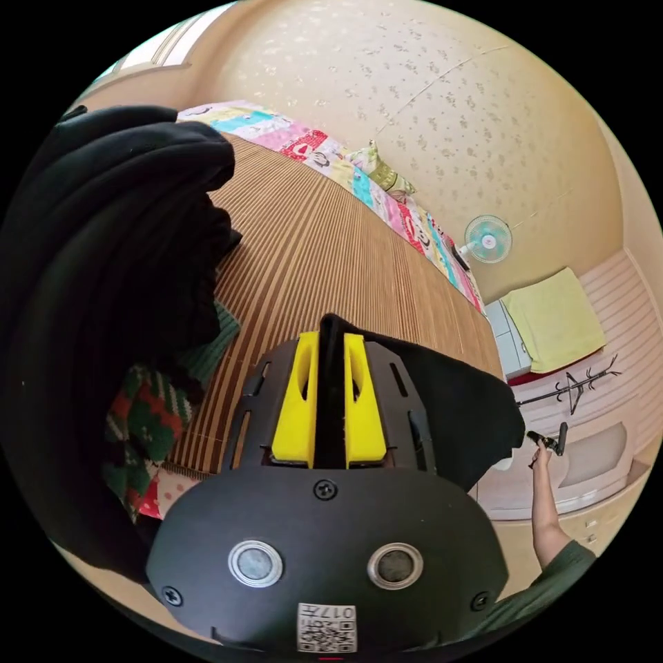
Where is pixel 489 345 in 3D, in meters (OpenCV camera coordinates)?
(1.045, 0.056, 1.046)

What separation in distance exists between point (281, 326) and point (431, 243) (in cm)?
122.9

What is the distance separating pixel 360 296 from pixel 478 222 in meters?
1.572

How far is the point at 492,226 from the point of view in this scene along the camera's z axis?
1.106m

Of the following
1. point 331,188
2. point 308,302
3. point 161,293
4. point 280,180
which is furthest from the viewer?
point 331,188

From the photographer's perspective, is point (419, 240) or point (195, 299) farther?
point (419, 240)

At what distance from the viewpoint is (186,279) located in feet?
0.473

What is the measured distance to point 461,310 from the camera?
0.936 meters

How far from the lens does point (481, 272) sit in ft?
5.960

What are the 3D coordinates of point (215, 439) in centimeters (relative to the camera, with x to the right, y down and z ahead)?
(-15.1, 13.1, 20.2)

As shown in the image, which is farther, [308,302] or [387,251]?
[387,251]

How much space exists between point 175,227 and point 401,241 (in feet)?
2.999

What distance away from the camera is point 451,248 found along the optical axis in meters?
1.452

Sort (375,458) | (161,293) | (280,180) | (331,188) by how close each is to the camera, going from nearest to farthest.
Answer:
1. (375,458)
2. (161,293)
3. (280,180)
4. (331,188)

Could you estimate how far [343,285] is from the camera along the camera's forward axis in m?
0.449

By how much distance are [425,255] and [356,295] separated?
0.743m

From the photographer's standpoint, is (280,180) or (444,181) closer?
(280,180)

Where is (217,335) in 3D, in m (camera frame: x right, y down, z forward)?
(-0.142, -0.002, 0.214)

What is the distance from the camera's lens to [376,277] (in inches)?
21.77

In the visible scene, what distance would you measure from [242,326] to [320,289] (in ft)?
0.612

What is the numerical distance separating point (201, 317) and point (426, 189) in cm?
185.2

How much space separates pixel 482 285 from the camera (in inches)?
78.25

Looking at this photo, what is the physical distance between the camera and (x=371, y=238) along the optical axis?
0.642 meters
